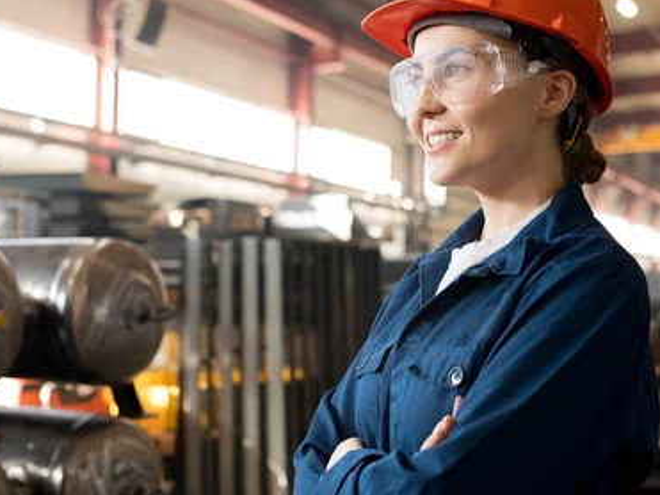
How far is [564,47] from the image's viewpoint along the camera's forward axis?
5.13ft

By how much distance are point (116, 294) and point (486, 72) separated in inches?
99.5

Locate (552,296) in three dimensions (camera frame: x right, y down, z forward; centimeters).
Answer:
(33, 7, 138)

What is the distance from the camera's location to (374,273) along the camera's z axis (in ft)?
23.8

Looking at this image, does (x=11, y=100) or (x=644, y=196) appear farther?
(x=644, y=196)

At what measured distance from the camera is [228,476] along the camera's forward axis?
6374 millimetres

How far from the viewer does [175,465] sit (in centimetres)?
662

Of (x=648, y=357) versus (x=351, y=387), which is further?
(x=351, y=387)

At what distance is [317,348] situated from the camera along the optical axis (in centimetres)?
669

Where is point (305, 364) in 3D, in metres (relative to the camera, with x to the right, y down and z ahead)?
(-0.18, 0.82, 6.59)

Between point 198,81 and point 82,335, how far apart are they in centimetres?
754

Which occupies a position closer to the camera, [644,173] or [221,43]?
[221,43]

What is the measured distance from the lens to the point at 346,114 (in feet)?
45.4

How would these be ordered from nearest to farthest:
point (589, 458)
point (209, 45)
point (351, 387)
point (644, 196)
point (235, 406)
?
1. point (589, 458)
2. point (351, 387)
3. point (235, 406)
4. point (209, 45)
5. point (644, 196)

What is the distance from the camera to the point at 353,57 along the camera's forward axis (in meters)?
12.3

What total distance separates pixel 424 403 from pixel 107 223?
4.93 m

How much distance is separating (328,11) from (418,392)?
10642mm

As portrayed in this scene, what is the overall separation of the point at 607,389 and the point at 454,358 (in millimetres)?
232

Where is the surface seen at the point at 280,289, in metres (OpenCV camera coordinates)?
(-0.34, 0.29, 6.39)

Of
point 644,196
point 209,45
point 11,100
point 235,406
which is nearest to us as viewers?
point 235,406

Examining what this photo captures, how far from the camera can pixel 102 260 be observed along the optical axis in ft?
12.3

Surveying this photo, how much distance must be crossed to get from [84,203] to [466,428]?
5.04m

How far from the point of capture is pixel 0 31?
845 cm
